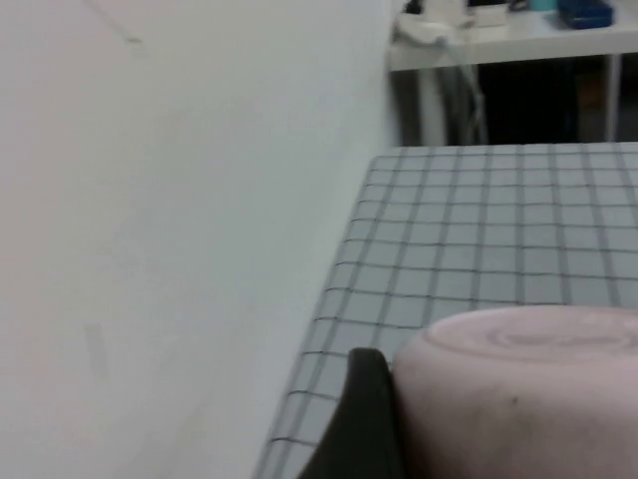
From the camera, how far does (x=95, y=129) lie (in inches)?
10.29

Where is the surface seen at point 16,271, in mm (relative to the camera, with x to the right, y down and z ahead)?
(-109, 9, 219)

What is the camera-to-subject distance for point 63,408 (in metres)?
0.242

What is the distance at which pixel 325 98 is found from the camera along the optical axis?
590mm

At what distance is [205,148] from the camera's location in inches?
14.01

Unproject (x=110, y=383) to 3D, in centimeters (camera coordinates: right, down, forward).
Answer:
(-9.4, 6.1, 27.0)

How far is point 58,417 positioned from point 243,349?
178 millimetres

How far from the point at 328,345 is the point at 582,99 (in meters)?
1.671

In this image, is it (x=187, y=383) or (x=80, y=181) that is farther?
(x=187, y=383)

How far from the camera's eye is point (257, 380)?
433 millimetres

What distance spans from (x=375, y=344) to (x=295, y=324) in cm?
7.1

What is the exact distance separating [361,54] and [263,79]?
1.055 feet

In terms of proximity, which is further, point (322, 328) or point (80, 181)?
point (322, 328)

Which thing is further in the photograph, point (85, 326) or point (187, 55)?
point (187, 55)

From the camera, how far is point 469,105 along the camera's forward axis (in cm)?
92.4

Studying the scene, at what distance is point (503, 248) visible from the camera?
0.605 meters

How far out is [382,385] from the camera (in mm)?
97
